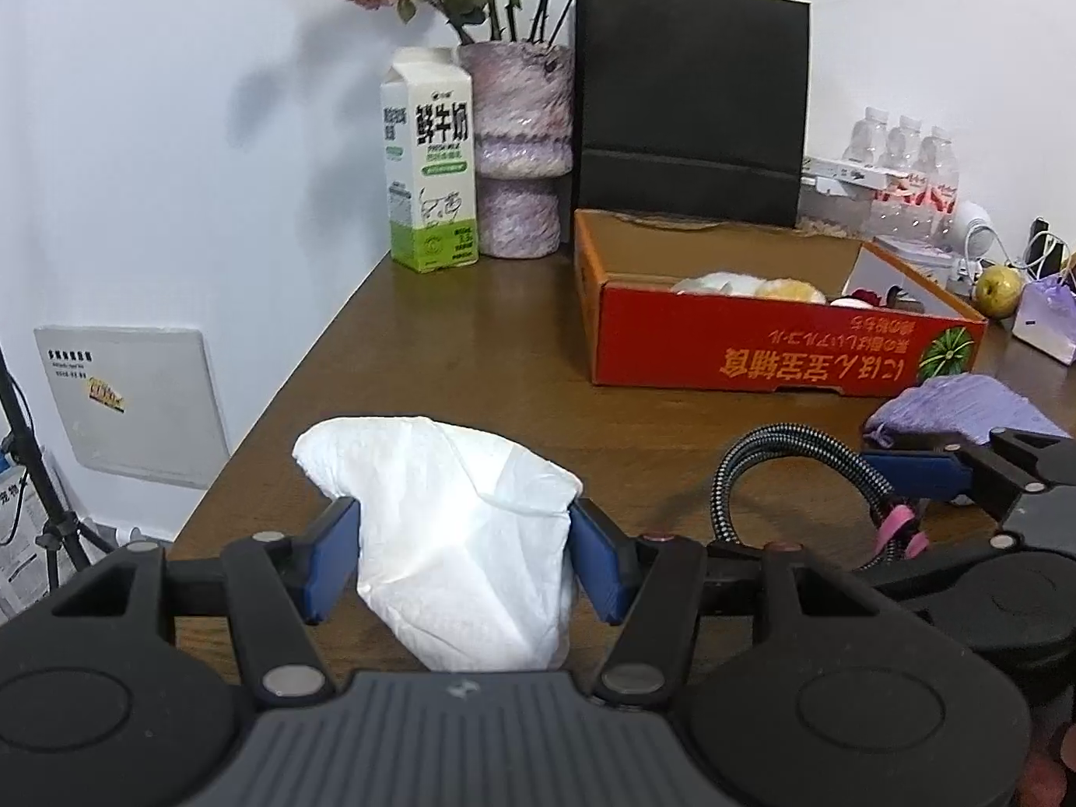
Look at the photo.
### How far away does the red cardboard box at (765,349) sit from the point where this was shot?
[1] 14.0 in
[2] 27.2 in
1

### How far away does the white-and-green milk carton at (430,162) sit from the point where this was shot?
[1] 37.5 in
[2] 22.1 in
2

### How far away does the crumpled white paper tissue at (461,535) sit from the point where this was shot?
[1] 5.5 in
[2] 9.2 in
1

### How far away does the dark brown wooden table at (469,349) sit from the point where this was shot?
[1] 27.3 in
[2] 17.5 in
2

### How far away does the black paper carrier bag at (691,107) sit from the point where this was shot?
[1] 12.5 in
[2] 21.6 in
2

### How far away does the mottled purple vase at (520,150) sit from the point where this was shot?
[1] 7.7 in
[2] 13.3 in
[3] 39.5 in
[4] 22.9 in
4

